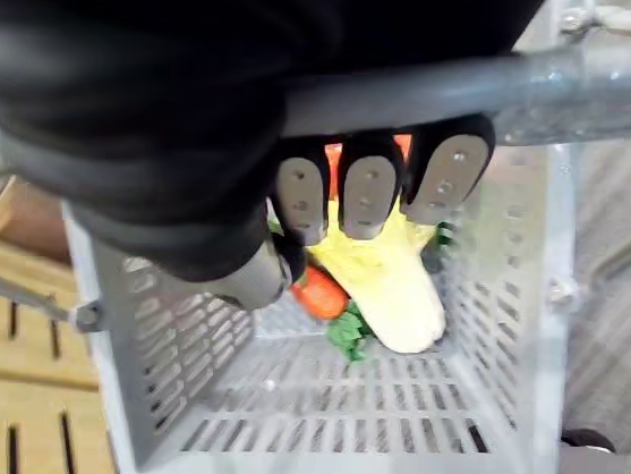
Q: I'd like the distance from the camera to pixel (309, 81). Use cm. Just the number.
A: 6.7
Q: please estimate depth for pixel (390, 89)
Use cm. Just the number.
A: 6.8
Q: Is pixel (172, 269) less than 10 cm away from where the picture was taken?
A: yes
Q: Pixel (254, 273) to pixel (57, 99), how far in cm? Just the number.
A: 5.5
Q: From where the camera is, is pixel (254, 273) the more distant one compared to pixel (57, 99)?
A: yes
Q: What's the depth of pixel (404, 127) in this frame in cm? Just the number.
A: 7.9
